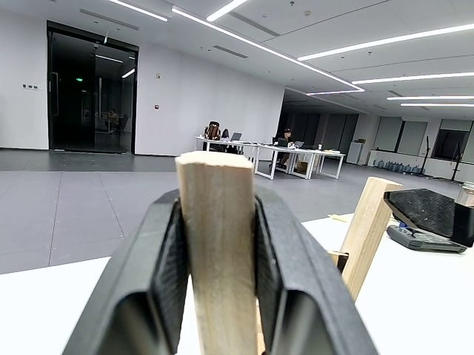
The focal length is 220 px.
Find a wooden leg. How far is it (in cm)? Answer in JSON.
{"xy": [216, 183], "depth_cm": 7.1}
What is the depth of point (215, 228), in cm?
7.4
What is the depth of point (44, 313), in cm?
28.6
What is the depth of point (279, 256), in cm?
5.9
